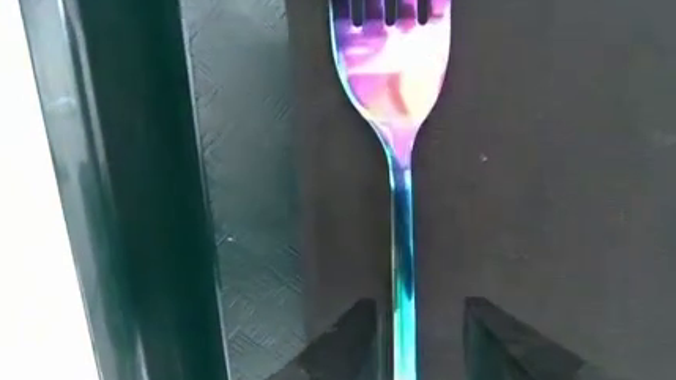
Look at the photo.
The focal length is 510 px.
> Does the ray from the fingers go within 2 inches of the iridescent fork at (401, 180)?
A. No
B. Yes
B. Yes
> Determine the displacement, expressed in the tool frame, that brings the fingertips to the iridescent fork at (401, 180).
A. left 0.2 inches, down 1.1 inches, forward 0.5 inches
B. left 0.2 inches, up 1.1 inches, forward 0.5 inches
B. left 0.2 inches, up 1.1 inches, forward 0.5 inches
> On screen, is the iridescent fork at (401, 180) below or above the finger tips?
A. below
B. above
B. above
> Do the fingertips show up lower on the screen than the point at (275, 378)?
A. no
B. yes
A. no
